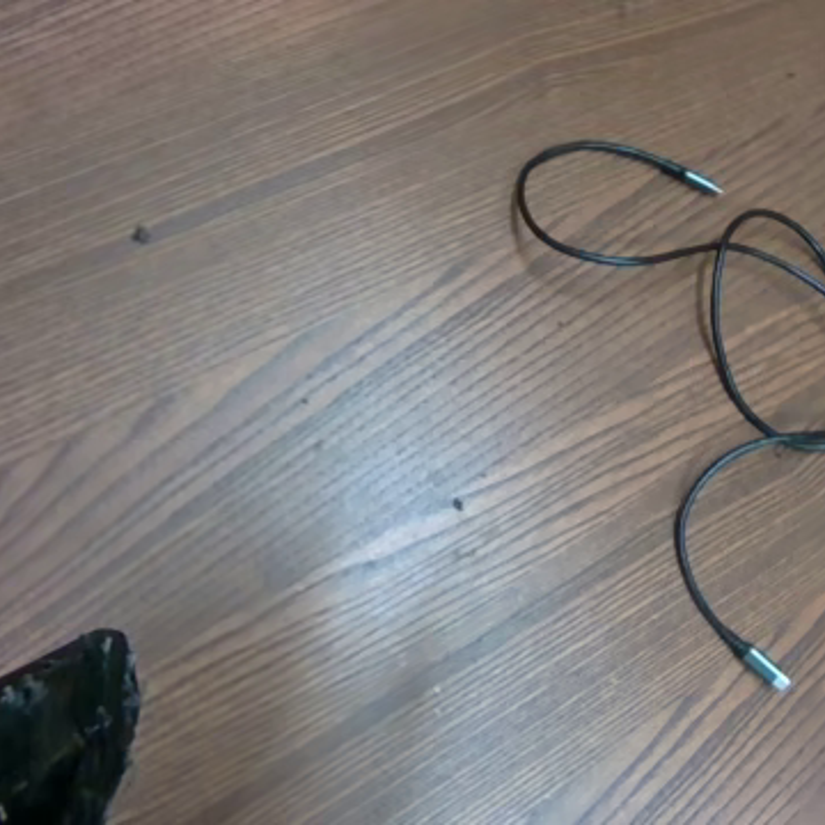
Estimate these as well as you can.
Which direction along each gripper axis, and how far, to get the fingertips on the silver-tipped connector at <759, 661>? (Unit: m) It's 0.146 m right, 0.247 m down and 0.254 m forward in the gripper's frame.
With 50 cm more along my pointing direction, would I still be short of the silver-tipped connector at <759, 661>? Nope
